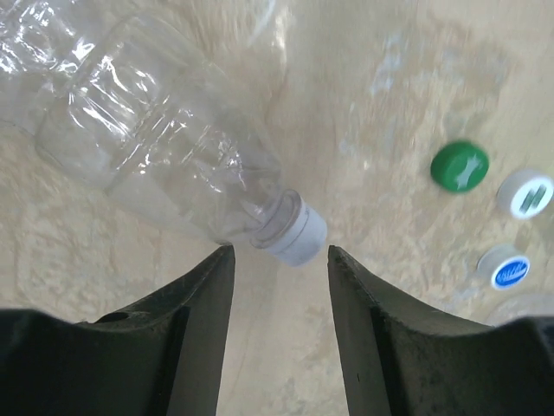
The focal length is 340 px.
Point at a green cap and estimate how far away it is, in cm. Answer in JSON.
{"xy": [460, 165], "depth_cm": 18.7}
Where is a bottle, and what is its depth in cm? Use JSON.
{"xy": [122, 104], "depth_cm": 14.4}
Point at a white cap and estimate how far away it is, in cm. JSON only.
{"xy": [525, 192], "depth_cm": 20.6}
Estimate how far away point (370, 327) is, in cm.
7.5
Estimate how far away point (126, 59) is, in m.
0.139
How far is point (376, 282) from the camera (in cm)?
10.0
